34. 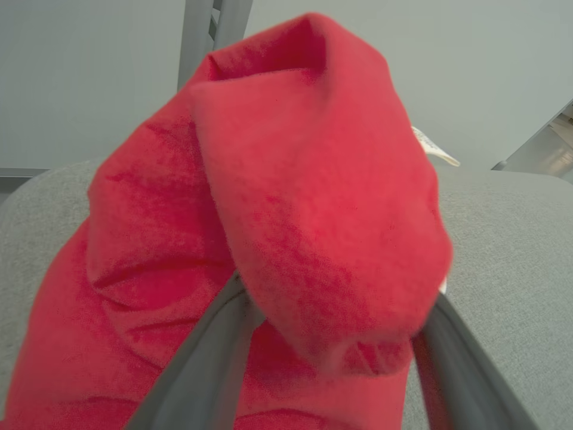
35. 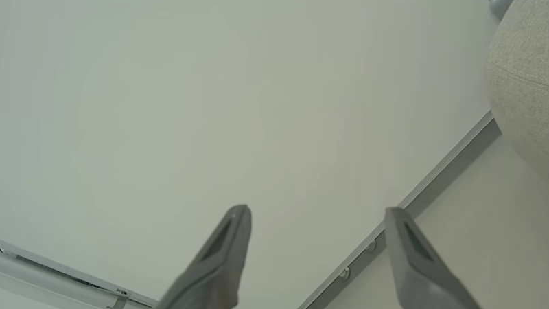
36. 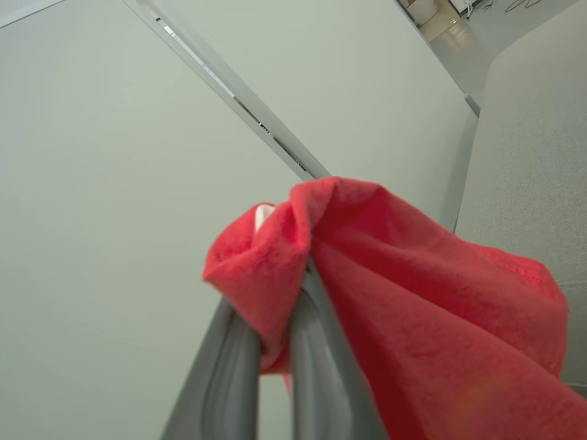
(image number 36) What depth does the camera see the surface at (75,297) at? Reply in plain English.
The image puts the surface at (75,297) at a depth of 0.406 meters.
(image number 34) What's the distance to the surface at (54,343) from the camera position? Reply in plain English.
The image puts the surface at (54,343) at a depth of 0.108 meters.
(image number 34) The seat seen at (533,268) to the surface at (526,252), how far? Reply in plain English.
Measured point to point, the seat seen at (533,268) and the surface at (526,252) are 0.023 meters apart.
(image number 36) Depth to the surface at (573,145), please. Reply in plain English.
The camera sees the surface at (573,145) at a depth of 0.573 meters.
